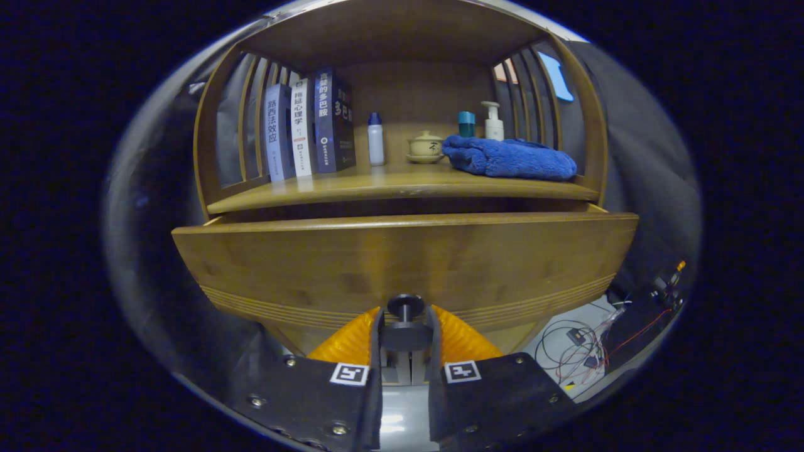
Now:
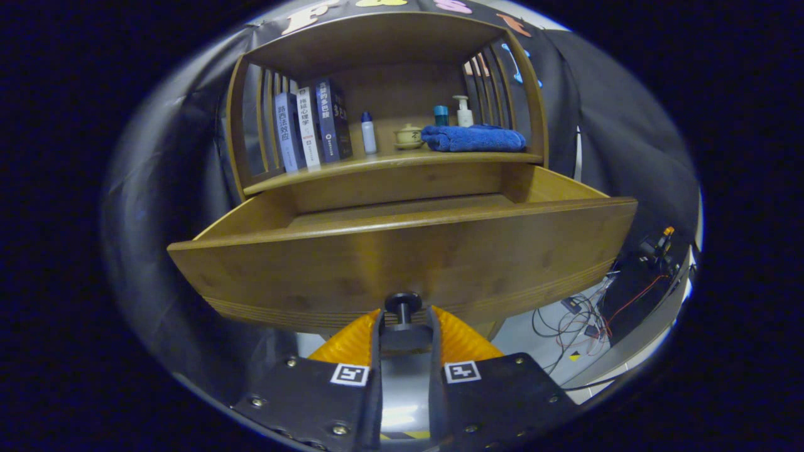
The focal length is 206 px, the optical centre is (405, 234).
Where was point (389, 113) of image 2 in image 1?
[403, 117]
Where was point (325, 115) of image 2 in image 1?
[323, 113]
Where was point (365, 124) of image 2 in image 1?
[373, 128]
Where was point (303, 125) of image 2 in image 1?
[295, 125]
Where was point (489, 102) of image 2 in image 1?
[526, 113]
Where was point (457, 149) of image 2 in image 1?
[497, 173]
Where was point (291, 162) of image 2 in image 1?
[277, 171]
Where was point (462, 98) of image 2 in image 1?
[492, 105]
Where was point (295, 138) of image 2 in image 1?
[284, 140]
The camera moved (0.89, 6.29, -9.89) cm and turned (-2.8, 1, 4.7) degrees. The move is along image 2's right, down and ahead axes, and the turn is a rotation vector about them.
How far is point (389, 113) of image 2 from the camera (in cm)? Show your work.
Match in image 1: (403, 117)
Lens distortion: too large to triangulate
Depth by eye ≈ 52.2 cm
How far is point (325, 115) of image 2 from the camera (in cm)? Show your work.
Match in image 1: (323, 113)
Lens distortion: too large to triangulate
Depth by eye ≈ 37.3 cm
